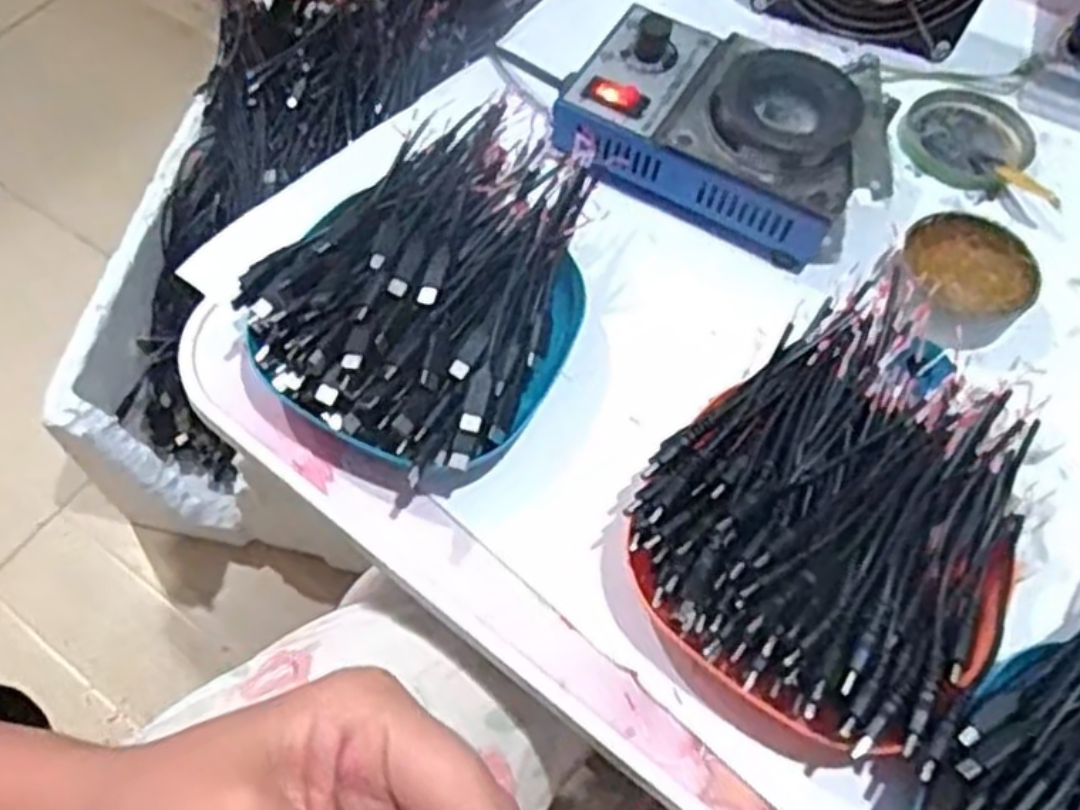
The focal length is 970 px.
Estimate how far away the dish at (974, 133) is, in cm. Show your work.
Endpoints: (897, 139), (1036, 139)
Actual size ≈ 7.8 cm
Size in pixels = 1036 − 897 = 139 px
Depth = focal length × actual size / size in pixels = 970 × 7.8 / 139 = 54.4 cm
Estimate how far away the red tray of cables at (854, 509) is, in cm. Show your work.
Endpoints: (692, 684), (1010, 389)
Actual size ≈ 17.6 cm
Size in pixels = √((1010 − 692)² + (684 − 389)²) = 434 px
Depth = focal length × actual size / size in pixels = 970 × 17.6 / 434 = 39.3 cm
